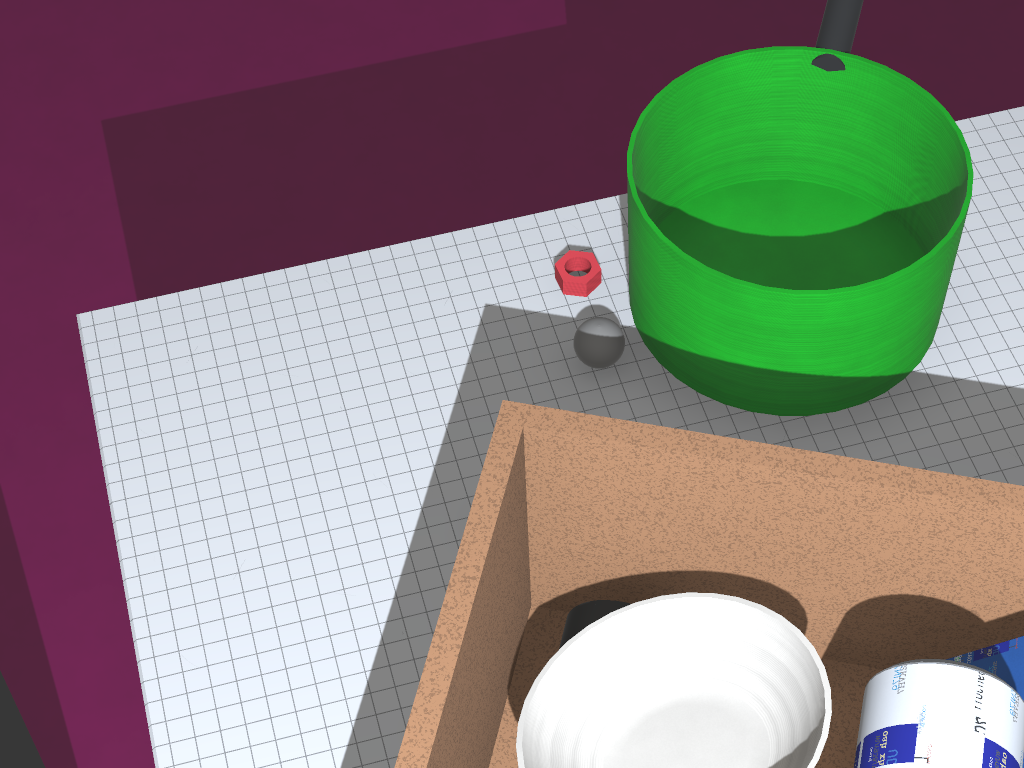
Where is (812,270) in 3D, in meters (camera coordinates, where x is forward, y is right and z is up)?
(1.252, 0.189, 0.071)

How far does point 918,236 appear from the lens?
1258 millimetres

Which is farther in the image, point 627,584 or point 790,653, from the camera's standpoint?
point 627,584

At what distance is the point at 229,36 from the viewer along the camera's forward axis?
2773 mm

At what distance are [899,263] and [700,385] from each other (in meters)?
0.163

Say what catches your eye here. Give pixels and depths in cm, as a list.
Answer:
- pot (794, 215): 128.2 cm
- ball (599, 342): 119.1 cm

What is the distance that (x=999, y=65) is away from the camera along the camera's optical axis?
2.689 m

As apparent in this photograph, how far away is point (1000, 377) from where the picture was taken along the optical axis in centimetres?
120.1

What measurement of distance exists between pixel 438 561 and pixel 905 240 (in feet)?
1.227

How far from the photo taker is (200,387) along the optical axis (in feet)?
3.987

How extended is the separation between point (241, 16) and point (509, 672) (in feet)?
6.214

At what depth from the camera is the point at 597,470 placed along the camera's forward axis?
99.2 centimetres

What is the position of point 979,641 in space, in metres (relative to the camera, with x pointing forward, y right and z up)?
(1.034, 0.243, -0.134)

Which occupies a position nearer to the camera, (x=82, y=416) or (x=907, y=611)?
(x=907, y=611)

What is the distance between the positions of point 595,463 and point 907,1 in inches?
76.49

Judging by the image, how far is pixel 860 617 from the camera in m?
1.042

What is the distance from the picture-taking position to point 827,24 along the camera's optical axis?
1.226m

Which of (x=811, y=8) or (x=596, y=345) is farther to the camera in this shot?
(x=811, y=8)
